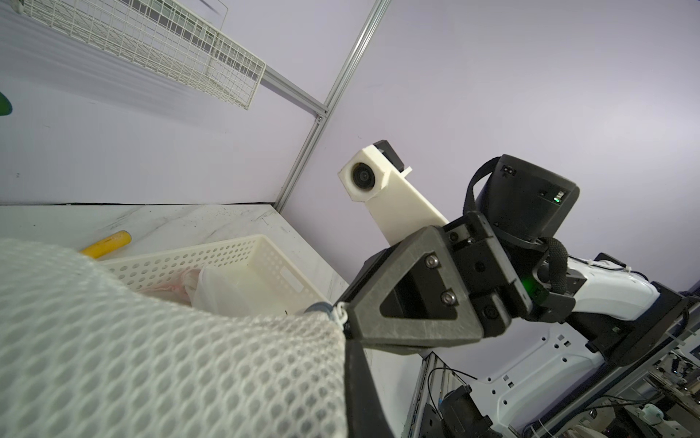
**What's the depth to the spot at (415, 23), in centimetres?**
72.0

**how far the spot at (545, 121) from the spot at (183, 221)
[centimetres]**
91.5

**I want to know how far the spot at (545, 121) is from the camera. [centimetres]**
60.0

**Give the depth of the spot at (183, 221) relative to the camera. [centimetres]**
60.2

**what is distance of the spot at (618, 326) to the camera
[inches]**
13.5

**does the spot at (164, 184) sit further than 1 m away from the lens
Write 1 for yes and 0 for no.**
0

